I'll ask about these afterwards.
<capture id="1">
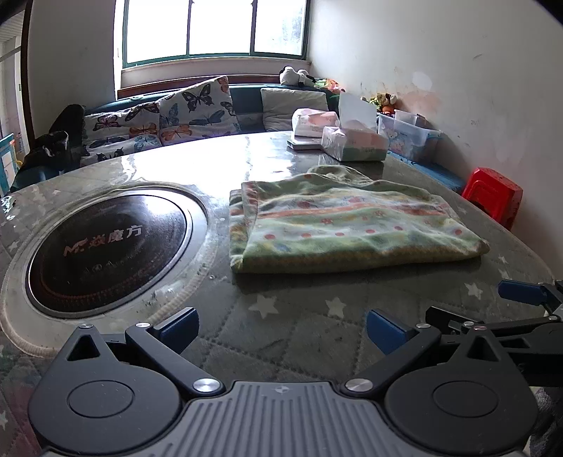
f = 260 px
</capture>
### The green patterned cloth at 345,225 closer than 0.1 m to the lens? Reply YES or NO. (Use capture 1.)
NO.

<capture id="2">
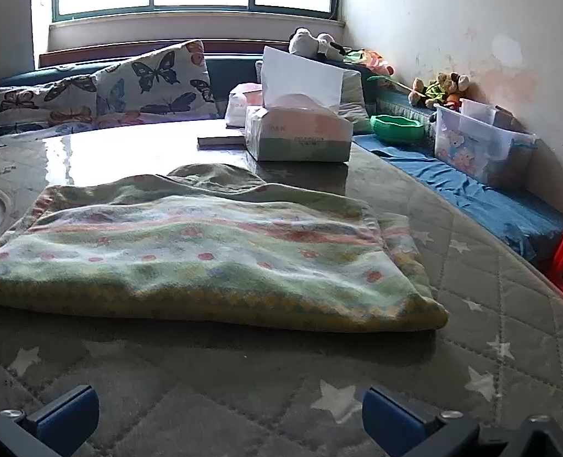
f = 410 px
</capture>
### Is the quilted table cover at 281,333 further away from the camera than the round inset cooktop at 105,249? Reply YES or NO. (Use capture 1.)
NO.

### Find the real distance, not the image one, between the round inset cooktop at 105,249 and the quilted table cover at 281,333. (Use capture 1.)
Roughly 0.225 m.

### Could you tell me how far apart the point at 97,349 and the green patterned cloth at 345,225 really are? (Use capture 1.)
That's roughly 0.253 m.

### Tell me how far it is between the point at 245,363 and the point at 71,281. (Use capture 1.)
Around 0.210 m.

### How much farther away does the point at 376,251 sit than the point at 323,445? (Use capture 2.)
Roughly 0.121 m farther from the camera.

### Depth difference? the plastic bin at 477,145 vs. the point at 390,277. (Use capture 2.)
By about 1.310 m.

